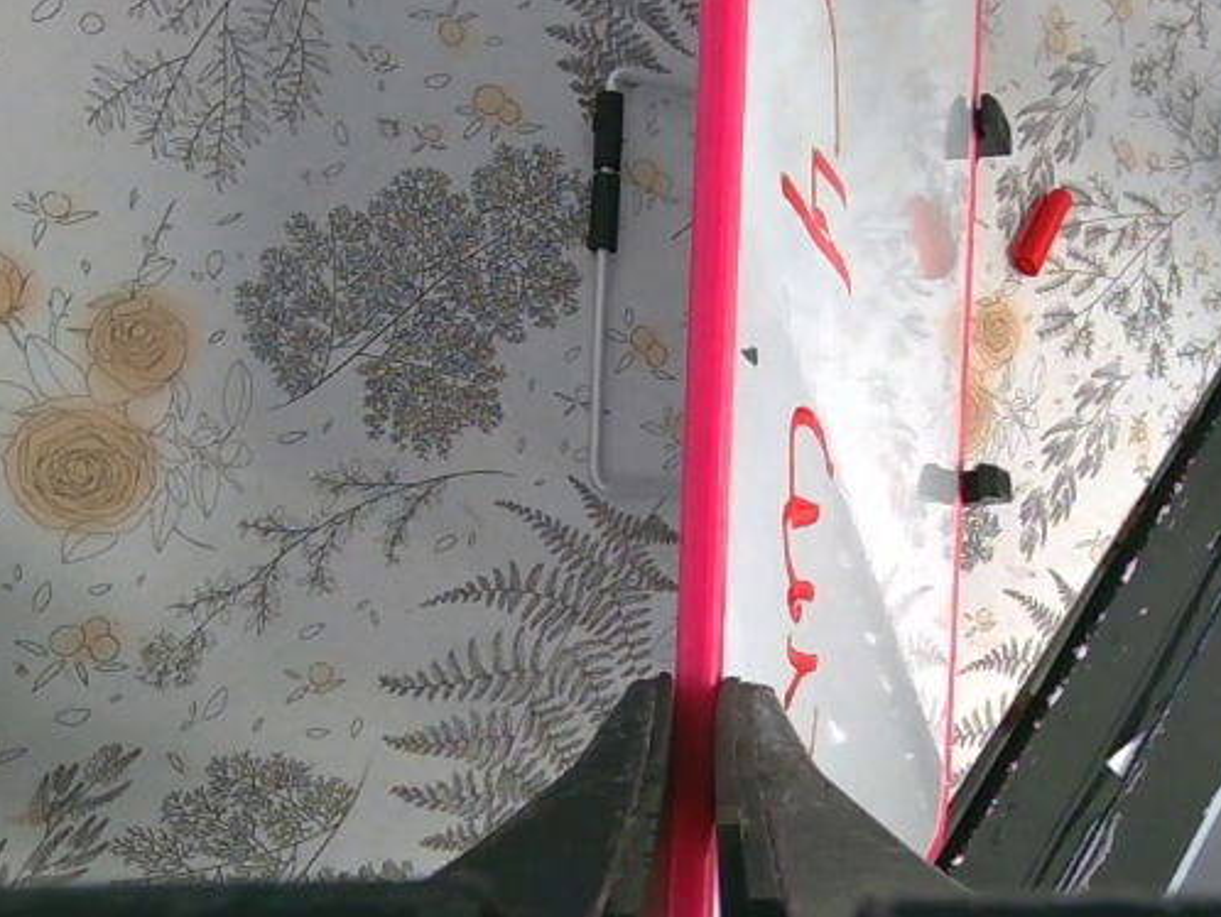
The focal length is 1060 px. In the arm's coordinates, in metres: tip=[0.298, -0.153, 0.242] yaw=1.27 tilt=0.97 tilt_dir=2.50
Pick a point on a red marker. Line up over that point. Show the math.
Red marker: at (1045, 219)
Spot straight below the gripper: (419, 643)
Offset right in the image ≈ 0.266 m
Offset up in the image ≈ 0.182 m
Image right, in the arm's axes = (cos(yaw), sin(yaw)) = (cos(1.27), sin(1.27)) = (0.296, 0.955)
Image up, in the arm's axes = (-sin(yaw), cos(yaw)) = (-0.955, 0.296)
Move = offset right * image right + offset up * image up = 0.266 * (0.296, 0.955) + 0.182 * (-0.955, 0.296) = (-0.095, 0.308) m
New position = tip + move = (0.298, -0.153) + (-0.095, 0.308) = (0.203, 0.155) m
Length of the move = sqrt((-0.095)^2 + 0.308^2) = 0.322 m
Lined up already (within 0.02 m)? 0.322 >= 0.02, so no
